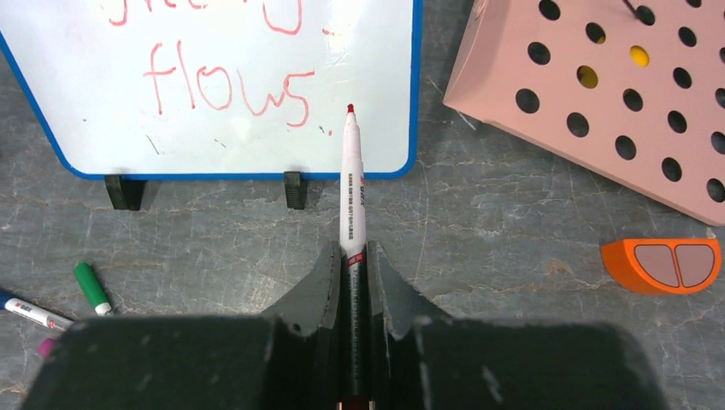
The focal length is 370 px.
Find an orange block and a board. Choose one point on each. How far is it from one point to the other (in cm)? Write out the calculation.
Orange block: pixel (657, 266), depth: about 25.5 cm
Board: pixel (182, 89), depth: about 27.2 cm
Offset in the image plane: about 36.3 cm
Depth offset = 27.2 - 25.5 = 1.7 cm
Total distance = sqrt(offset in the image plane^2 + depth offset^2) = sqrt(36.3^2 + 1.7^2) = 36.3 cm
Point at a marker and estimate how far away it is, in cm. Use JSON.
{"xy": [19, 307], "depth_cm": 30.1}
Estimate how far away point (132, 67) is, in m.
0.27
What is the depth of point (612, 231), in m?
0.29
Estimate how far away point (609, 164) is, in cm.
26.8
